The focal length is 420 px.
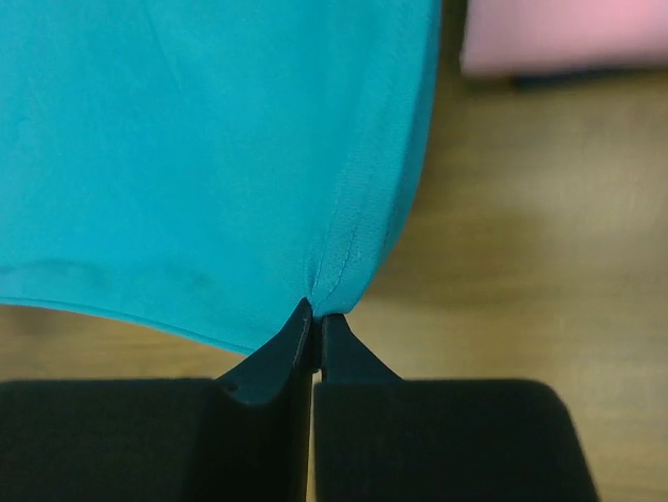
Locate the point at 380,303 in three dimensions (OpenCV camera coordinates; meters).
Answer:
(0.031, 0.035, 0.278)

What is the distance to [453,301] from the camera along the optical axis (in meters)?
0.258

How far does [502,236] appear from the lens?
24.4cm

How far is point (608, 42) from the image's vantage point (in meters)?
0.174

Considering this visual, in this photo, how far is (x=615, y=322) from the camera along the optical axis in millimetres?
223

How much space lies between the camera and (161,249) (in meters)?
0.258

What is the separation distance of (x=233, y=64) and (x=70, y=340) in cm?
33.3

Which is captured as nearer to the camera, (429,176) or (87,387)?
(87,387)

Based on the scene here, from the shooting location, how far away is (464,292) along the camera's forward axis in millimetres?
255

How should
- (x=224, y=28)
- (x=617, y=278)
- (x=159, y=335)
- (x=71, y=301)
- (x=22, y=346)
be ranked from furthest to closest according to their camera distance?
1. (x=22, y=346)
2. (x=159, y=335)
3. (x=71, y=301)
4. (x=224, y=28)
5. (x=617, y=278)

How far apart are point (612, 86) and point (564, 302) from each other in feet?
0.389

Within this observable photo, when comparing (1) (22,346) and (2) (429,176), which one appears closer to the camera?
(2) (429,176)

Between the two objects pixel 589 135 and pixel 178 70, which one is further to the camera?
pixel 178 70

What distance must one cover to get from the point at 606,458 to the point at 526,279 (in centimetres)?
10.7

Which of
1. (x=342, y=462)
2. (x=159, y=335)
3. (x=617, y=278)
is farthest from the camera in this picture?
(x=159, y=335)

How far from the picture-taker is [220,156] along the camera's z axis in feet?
0.834

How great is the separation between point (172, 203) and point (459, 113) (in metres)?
0.186

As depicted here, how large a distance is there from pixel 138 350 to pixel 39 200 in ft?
0.498

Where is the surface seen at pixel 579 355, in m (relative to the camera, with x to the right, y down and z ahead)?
(0.138, 0.059, 0.230)

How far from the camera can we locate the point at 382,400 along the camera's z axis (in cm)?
3.3

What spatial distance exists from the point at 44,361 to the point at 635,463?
0.516 metres

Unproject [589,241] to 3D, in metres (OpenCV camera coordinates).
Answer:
(0.140, -0.005, 0.226)

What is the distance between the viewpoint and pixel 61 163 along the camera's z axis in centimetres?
29.6
